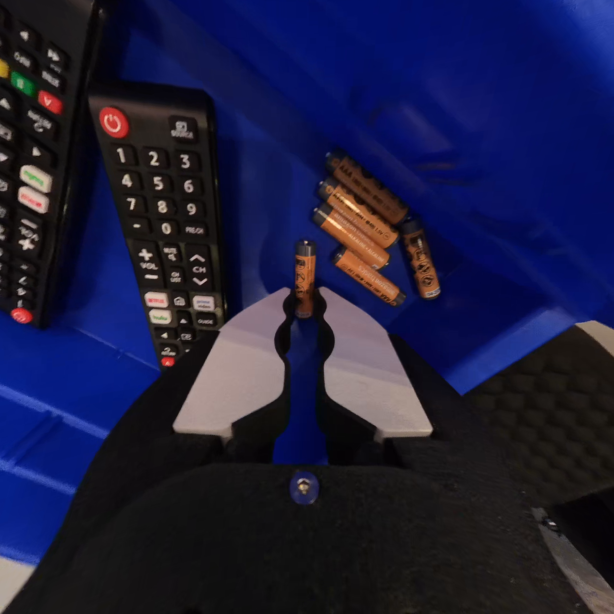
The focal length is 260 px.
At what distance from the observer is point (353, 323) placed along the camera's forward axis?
101mm

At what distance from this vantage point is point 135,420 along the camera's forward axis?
0.064 metres

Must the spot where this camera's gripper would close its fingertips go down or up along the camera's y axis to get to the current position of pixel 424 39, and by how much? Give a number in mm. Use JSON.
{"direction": "up", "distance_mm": 26}

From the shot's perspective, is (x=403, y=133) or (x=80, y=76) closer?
(x=403, y=133)

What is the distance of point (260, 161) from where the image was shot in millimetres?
115

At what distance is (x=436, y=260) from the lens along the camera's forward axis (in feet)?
0.428

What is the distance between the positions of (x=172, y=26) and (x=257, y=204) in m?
0.067

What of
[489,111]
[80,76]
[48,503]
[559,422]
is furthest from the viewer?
[559,422]

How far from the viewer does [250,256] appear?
13.8cm

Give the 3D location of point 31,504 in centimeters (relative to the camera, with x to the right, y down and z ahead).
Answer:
(-12.4, 8.9, 11.6)

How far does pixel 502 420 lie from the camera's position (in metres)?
0.162

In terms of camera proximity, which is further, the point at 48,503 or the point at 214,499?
the point at 48,503

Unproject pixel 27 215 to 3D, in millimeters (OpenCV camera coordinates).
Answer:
(-124, -41, 114)

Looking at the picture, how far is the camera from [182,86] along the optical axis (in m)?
0.095

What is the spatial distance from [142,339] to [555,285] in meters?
0.210

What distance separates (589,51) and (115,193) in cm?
13.5

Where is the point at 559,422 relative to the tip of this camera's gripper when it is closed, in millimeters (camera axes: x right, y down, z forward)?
(156, 79, 14)

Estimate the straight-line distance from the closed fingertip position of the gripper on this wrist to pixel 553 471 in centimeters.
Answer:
21.6

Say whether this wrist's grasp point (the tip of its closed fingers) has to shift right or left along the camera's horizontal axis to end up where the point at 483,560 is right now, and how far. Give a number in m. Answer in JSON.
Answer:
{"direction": "right", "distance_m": 0.029}

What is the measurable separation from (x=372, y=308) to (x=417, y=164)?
9.0cm

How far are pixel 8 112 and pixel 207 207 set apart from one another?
7.6 cm

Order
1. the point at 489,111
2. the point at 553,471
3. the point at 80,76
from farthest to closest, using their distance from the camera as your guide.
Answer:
the point at 553,471 > the point at 80,76 > the point at 489,111

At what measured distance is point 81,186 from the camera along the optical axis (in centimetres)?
12.5

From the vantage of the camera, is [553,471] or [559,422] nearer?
[559,422]

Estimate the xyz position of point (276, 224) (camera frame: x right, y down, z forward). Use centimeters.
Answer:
(-1.5, -4.1, 12.9)

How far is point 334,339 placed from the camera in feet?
0.304

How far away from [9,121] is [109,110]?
0.043 m
